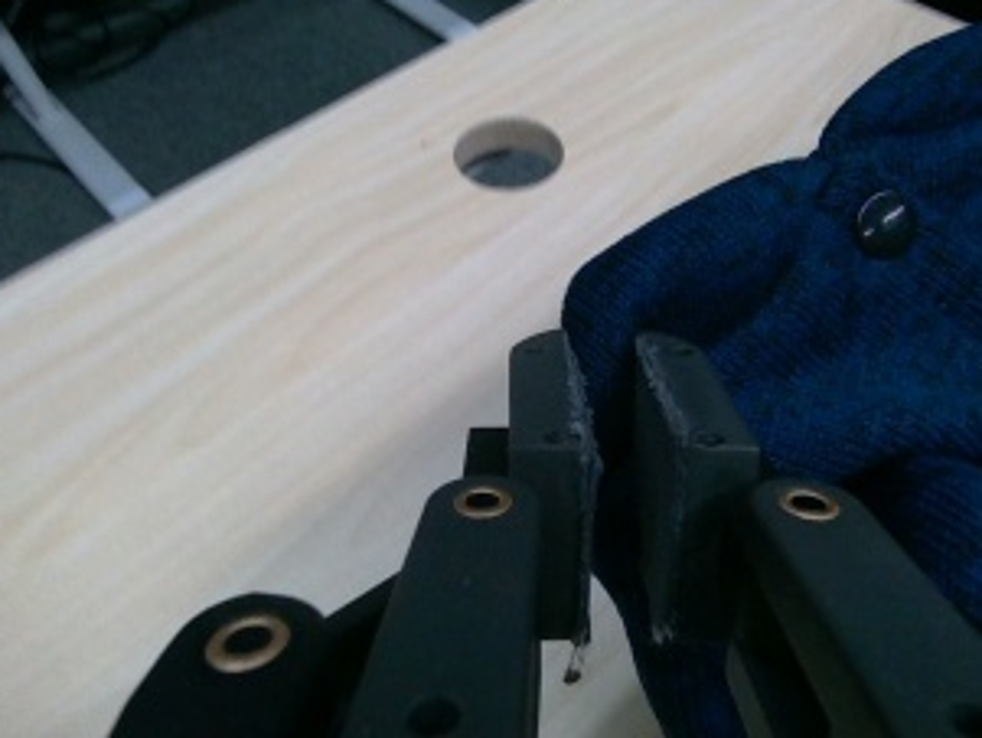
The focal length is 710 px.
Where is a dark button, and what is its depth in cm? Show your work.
Location: (879, 220)
Edge pixels: (885, 191), (885, 256)
Size in the image = 256 - 191 = 65 px
Actual size ≈ 1.1 cm
Depth = focal length * actual size / size in the image = 710 * 1.1 / 65 = 12.0 cm
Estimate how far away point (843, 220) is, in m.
0.115
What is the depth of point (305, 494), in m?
0.228
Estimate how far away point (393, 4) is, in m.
1.601
